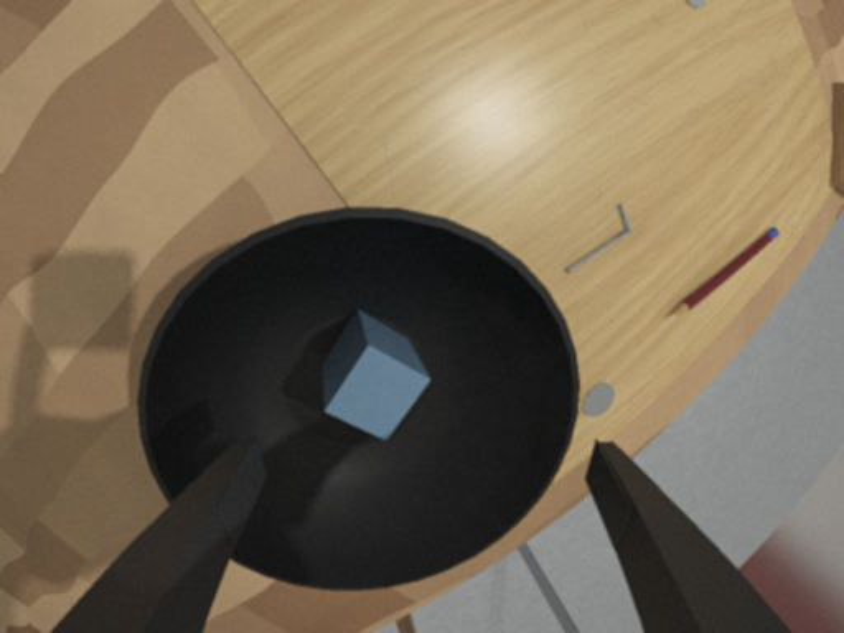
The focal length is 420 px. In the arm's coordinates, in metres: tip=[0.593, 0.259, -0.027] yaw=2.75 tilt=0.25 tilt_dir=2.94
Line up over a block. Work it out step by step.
Block: pixel (371, 376)
Where the gripper would land: (396, 389)
Gap right in the image ≈ -0.008 m
Gap up in the image ≈ 0.006 m
Image right, in the arm's axes = (cos(yaw), sin(yaw)) = (cos(2.75), sin(2.75)) = (-0.924, 0.382)
Image up, in the arm's axes = (-sin(yaw), cos(yaw)) = (-0.382, -0.924)
Move = gap right · image right + gap up · image up = -0.008 · (-0.924, 0.382) + 0.006 · (-0.382, -0.924) = (0.005, -0.009) m
Target = tip + move = (0.593, 0.259) + (0.005, -0.009) = (0.598, 0.250) m
Length of the move = √(0.005² + (-0.009)²) = 0.010 m
Lined up before moving (within 0.02 m)? 0.010 < 0.02, so yes
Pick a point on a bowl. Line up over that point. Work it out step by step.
Bowl: pixel (328, 468)
Where the gripper would land: (396, 389)
Gap right in the image ≈ -0.029 m
Gap up in the image ≈ -0.061 m
Image right, in the arm's axes = (cos(yaw), sin(yaw)) = (cos(2.75), sin(2.75)) = (-0.924, 0.382)
Image up, in the arm's axes = (-sin(yaw), cos(yaw)) = (-0.382, -0.924)
Move = gap right · image right + gap up · image up = -0.029 · (-0.924, 0.382) + (-0.061) · (-0.382, -0.924) = (0.050, 0.045) m
Target = tip + move = (0.593, 0.259) + (0.050, 0.045) = (0.643, 0.304) m
Length of the move = √(0.050² + 0.045²) = 0.067 m
Lined up before moving (within 0.02 m)? 0.067 ≥ 0.02, so no
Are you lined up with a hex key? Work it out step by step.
Hex key: pixel (607, 243)
Where the gripper would land: (396, 389)
Gap right in the image ≈ 0.116 m
Gap up in the image ≈ 0.044 m
Image right, in the arm's axes = (cos(yaw), sin(yaw)) = (cos(2.75), sin(2.75)) = (-0.924, 0.382)
Image up, in the arm's axes = (-sin(yaw), cos(yaw)) = (-0.382, -0.924)
Move = gap right · image right + gap up · image up = 0.116 · (-0.924, 0.382) + 0.044 · (-0.382, -0.924) = (-0.124, 0.004) m
Target = tip + move = (0.593, 0.259) + (-0.124, 0.004) = (0.469, 0.263) m
Length of the move = √((-0.124)² + 0.004²) = 0.124 m
Lined up (within 0.02 m)? 0.124 ≥ 0.02, so no
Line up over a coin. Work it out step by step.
Coin: pixel (599, 399)
Where the gripper would land: (396, 389)
Gap right in the image ≈ 0.126 m
Gap up in the image ≈ -0.048 m
Image right, in the arm's axes = (cos(yaw), sin(yaw)) = (cos(2.75), sin(2.75)) = (-0.924, 0.382)
Image up, in the arm's axes = (-sin(yaw), cos(yaw)) = (-0.382, -0.924)
Move = gap right · image right + gap up · image up = 0.126 · (-0.924, 0.382) + (-0.048) · (-0.382, -0.924) = (-0.098, 0.092) m
Target = tip + move = (0.593, 0.259) + (-0.098, 0.092) = (0.495, 0.351) m
Length of the move = √((-0.098)² + 0.092²) = 0.134 m
Lined up before moving (within 0.02 m)? 0.134 ≥ 0.02, so no
